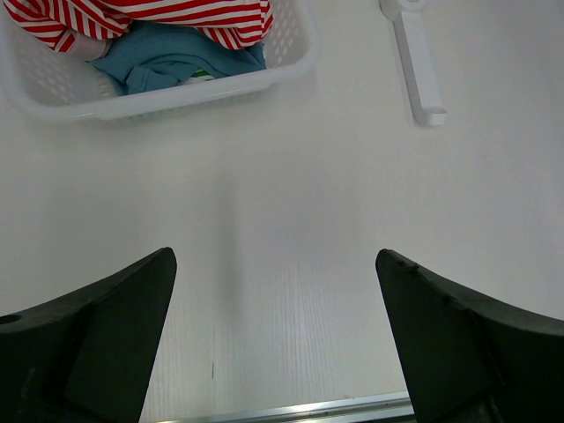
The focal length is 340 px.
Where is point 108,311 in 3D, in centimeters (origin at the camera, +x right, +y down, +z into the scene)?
(-4.6, 2.6, 9.1)

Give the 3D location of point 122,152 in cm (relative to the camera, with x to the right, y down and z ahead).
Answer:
(-17.2, -6.7, 36.3)

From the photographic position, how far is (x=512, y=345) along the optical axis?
0.064 meters

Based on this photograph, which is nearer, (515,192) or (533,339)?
(533,339)

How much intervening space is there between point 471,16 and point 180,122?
43.7 centimetres

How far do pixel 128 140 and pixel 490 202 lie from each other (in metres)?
0.438

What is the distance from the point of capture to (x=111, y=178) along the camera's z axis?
0.356 metres

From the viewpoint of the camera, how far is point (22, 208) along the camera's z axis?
33.6 centimetres

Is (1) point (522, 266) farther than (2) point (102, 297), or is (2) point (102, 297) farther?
(1) point (522, 266)

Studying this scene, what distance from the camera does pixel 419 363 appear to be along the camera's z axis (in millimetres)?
107

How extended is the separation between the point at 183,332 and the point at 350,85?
34.5 cm

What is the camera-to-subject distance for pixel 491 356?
71 mm

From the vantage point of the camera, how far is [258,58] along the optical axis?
36.7 cm

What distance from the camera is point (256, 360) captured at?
0.347 meters

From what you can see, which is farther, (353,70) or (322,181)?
(353,70)

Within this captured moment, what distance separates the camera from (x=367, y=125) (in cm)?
42.1
